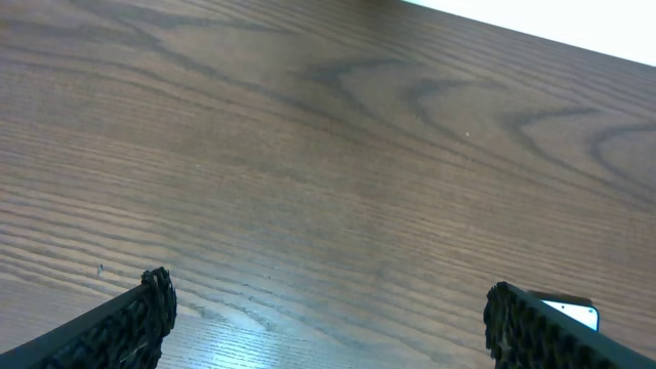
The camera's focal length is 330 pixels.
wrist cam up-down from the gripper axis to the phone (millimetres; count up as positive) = -178
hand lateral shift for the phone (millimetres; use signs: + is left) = -241
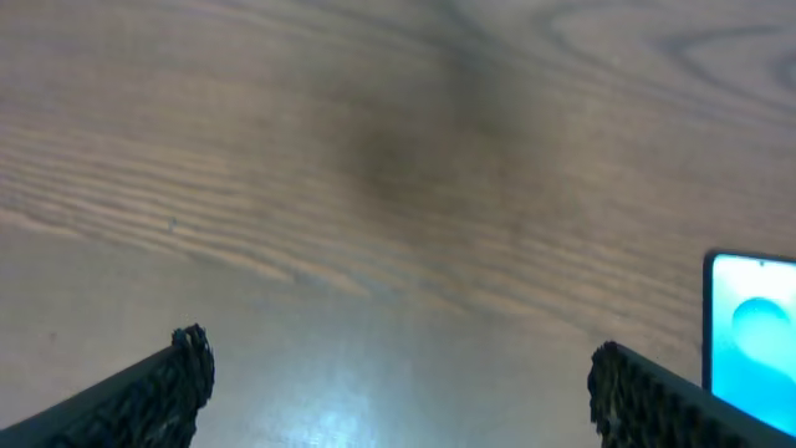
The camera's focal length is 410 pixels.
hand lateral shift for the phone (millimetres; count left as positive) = -257
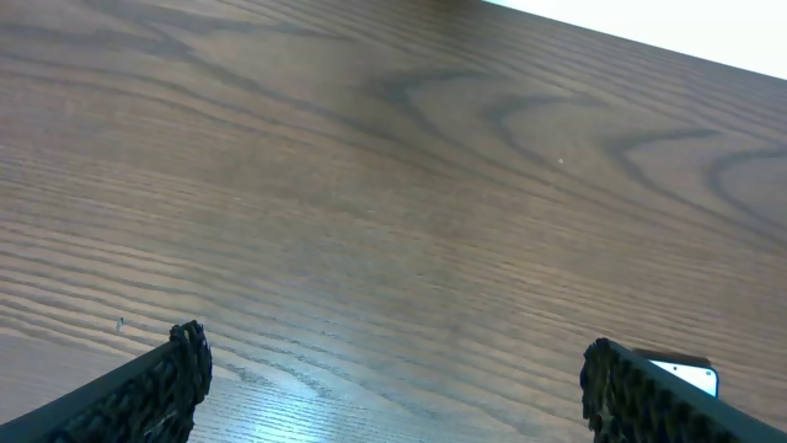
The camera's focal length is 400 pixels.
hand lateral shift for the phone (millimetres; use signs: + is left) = -241
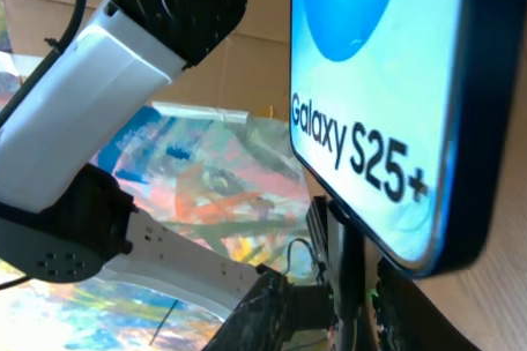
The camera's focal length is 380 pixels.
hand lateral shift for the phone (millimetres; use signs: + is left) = -12
